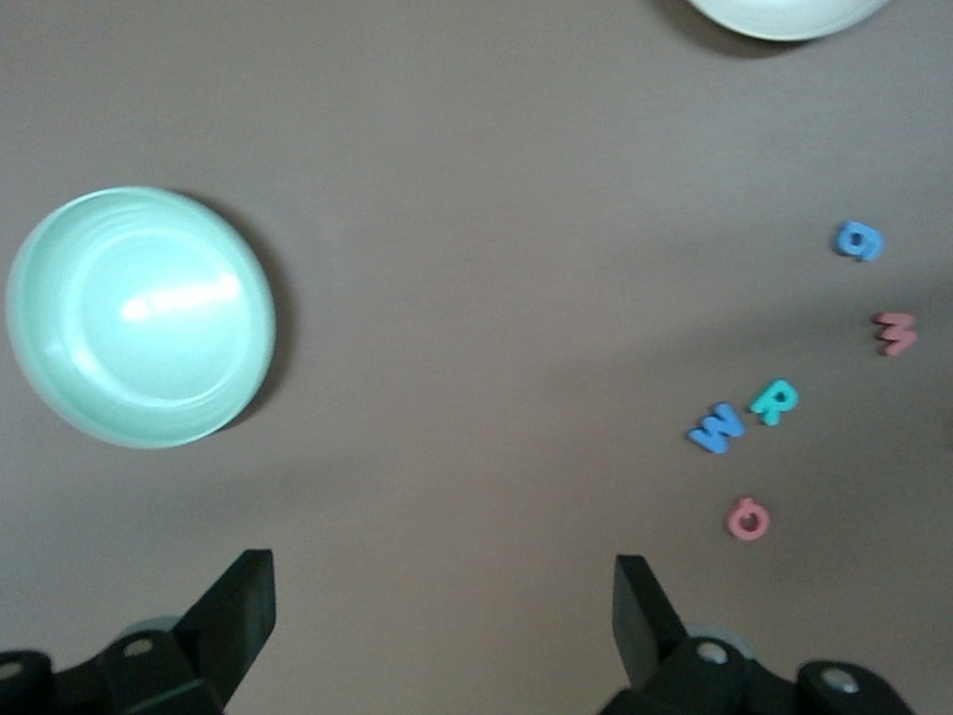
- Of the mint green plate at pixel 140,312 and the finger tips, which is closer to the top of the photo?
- The mint green plate at pixel 140,312.
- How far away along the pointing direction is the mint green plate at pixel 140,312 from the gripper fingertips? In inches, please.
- 11.8 inches.
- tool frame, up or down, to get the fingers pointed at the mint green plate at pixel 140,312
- Up.
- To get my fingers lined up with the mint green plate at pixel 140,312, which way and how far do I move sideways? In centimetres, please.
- Left by 26.2 centimetres.
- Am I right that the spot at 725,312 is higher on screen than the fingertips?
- Yes.
